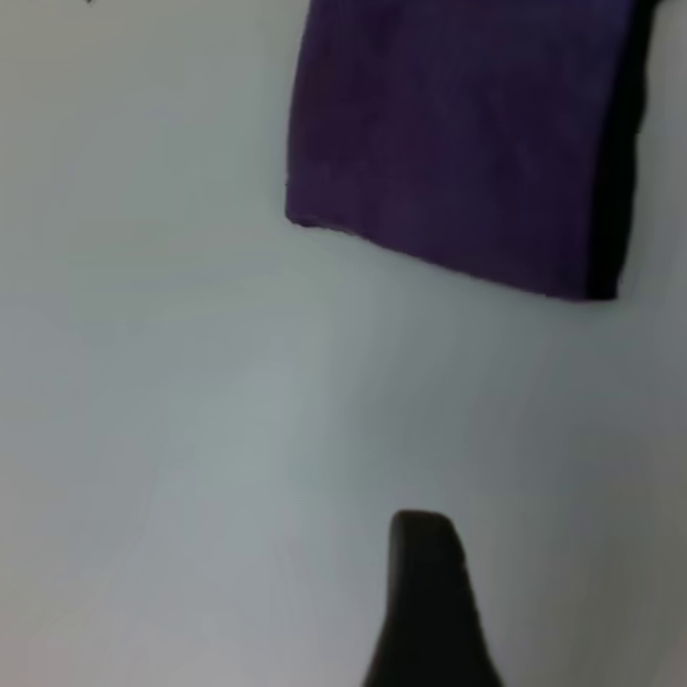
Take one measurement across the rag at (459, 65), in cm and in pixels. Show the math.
Actual size ≈ 11.7 cm
Opposite edges: (306, 24), (642, 114)
Size in pixels = √((642 − 306)² + (114 − 24)²) = 348 px
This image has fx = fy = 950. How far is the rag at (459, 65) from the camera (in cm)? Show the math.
Depth = focal length × actual size / size in pixels = 950 × 11.7 / 348 = 31.9 cm
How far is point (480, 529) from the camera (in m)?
0.320
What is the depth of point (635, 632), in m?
0.314
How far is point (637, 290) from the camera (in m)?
0.322
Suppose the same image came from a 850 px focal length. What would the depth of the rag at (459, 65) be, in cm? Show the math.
Depth = focal length × actual size / size in pixels = 850 × 11.7 / 348 = 28.6 cm
